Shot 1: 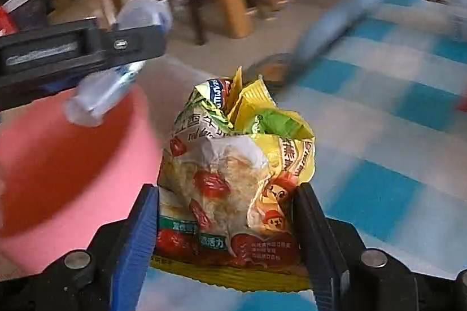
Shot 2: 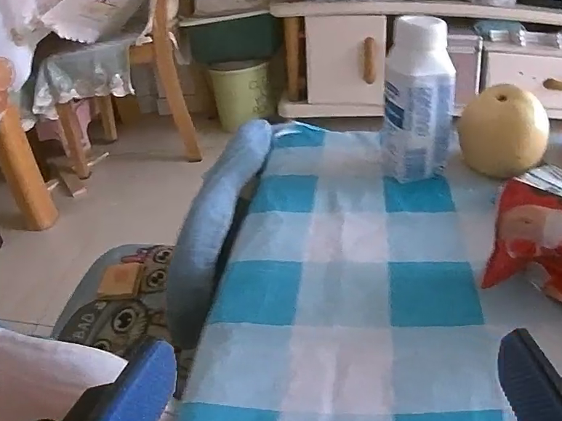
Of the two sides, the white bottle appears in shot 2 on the right.
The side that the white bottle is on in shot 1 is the left.
